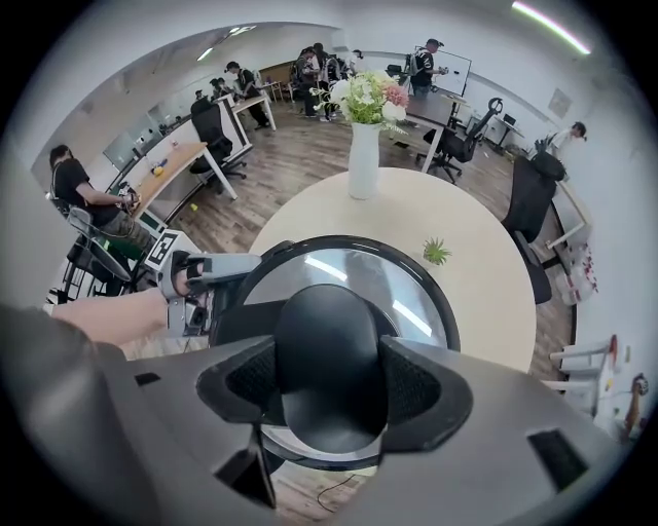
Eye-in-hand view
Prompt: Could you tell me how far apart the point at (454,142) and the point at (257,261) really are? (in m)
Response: 2.211

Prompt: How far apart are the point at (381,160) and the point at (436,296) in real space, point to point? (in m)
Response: 2.238

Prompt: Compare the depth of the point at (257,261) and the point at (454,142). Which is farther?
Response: point at (454,142)

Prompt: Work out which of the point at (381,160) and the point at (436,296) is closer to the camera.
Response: point at (436,296)

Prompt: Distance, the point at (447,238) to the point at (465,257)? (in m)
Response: 0.078

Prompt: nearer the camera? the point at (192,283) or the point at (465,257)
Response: point at (192,283)

